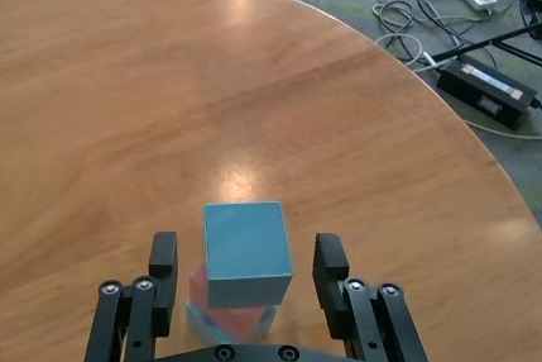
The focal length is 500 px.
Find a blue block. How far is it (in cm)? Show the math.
Pixel: (250, 268)
Endpoints: (246, 203), (251, 305)
Span in the image = √((251 − 246)² + (305 − 203)²) = 102 px
True span ≈ 3.7 cm
Depth = focal length × true span / span in the image = 500 × 3.7 / 102 = 18.1 cm
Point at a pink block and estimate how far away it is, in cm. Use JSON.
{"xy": [239, 322], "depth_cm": 20.8}
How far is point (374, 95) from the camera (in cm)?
34.9
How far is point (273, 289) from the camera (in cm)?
17.5
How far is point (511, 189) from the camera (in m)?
0.30
